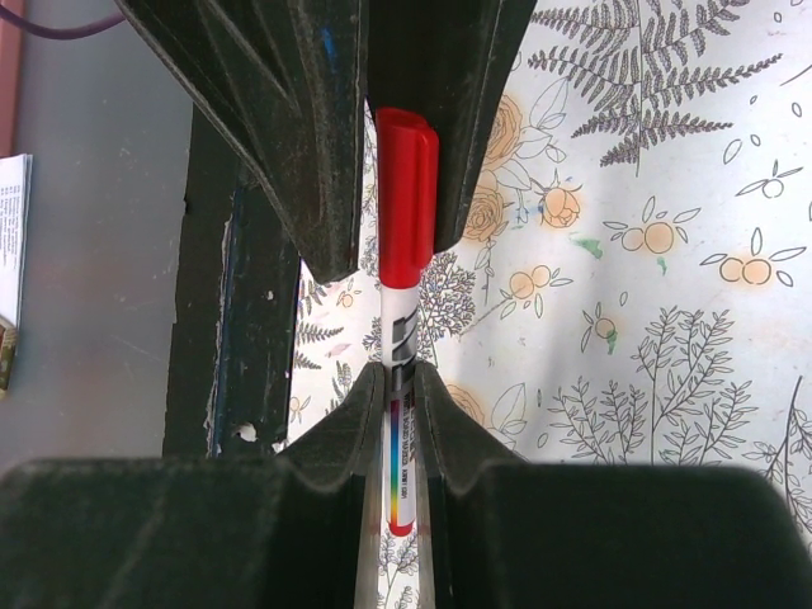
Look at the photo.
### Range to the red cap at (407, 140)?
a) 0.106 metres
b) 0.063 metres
a

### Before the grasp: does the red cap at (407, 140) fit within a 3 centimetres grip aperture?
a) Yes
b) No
a

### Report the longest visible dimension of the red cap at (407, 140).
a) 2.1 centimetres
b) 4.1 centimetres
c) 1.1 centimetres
b

